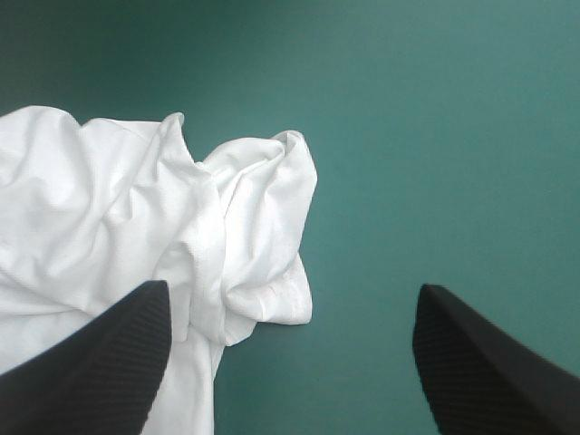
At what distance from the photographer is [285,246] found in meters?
0.353

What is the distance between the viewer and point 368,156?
1.392 ft

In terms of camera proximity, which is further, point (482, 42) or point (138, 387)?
point (482, 42)

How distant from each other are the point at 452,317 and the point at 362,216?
0.311m

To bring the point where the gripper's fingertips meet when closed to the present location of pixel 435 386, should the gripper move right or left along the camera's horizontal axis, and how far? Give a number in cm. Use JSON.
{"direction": "right", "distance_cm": 3.3}

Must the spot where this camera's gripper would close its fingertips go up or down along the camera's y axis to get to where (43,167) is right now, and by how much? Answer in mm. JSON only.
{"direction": "up", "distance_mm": 55}

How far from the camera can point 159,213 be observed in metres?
0.339

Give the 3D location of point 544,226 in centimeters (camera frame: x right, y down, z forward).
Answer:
(24.2, 2.8, 42.8)

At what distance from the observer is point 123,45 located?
16.47 inches

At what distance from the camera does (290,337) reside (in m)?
0.371

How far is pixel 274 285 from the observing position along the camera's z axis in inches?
14.69

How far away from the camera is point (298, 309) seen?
0.375 m

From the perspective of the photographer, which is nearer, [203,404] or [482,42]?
[203,404]

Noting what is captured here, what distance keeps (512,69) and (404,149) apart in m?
0.153

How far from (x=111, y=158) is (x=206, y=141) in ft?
0.266

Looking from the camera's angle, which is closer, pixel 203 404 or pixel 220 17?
pixel 203 404

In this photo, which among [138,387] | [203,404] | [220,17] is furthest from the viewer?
[220,17]

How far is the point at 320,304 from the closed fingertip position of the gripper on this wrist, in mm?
268

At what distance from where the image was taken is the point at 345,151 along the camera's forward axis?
0.422 metres

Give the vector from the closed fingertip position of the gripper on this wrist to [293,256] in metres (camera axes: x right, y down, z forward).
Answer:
(0.002, 0.017, 0.239)

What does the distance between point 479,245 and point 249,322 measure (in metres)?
0.222

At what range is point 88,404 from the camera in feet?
0.250

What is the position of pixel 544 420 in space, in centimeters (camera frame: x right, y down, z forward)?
(3.7, 3.2, 6.5)

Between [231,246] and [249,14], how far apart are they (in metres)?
0.245

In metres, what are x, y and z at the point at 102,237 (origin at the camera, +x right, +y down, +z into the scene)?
(-0.147, 0.033, 0.356)

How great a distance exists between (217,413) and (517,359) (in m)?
0.316

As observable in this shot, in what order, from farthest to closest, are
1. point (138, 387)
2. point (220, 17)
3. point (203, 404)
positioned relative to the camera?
1. point (220, 17)
2. point (203, 404)
3. point (138, 387)
